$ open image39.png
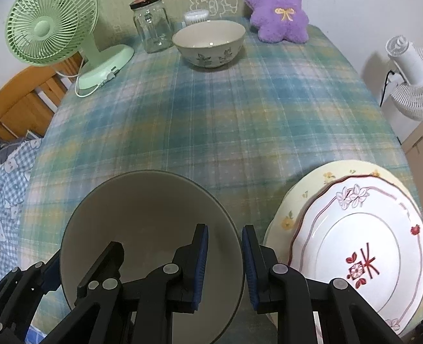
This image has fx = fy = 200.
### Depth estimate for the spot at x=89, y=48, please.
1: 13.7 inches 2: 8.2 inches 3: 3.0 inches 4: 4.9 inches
1

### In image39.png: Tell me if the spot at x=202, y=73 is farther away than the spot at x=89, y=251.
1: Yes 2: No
1

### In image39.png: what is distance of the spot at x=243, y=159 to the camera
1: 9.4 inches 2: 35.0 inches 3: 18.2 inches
1

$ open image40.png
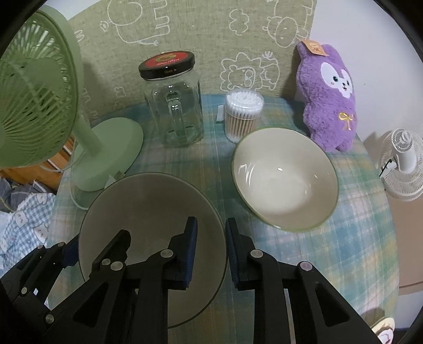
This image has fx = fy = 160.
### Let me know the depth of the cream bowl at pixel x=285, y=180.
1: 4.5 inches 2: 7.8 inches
2

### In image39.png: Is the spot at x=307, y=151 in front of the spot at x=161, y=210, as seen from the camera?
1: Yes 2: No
2

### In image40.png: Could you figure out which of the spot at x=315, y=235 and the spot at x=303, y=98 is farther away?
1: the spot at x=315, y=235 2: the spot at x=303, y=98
2

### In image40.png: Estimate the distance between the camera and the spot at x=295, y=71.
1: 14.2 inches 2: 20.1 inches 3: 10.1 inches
3

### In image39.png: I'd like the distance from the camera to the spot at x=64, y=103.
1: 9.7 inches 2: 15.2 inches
2

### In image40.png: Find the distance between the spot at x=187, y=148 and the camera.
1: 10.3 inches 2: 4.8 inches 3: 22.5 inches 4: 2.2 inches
1

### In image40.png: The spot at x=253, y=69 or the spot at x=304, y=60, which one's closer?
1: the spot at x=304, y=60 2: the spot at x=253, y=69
1

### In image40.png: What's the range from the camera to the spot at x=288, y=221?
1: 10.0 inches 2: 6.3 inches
2

